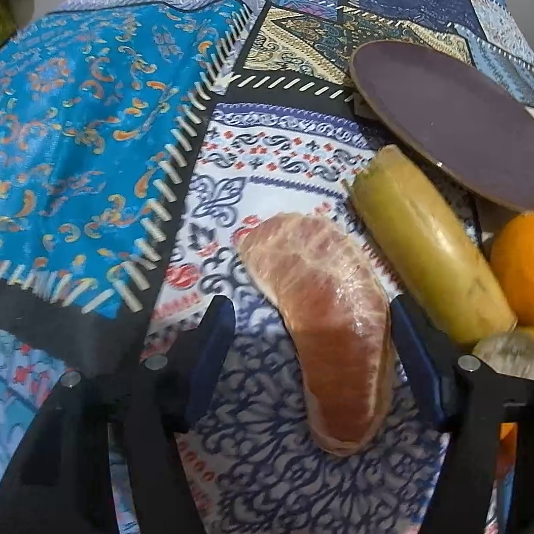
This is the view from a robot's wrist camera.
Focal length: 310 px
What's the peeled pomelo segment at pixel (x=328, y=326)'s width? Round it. 4 cm
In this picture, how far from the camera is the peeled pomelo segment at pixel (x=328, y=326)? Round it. 10 cm
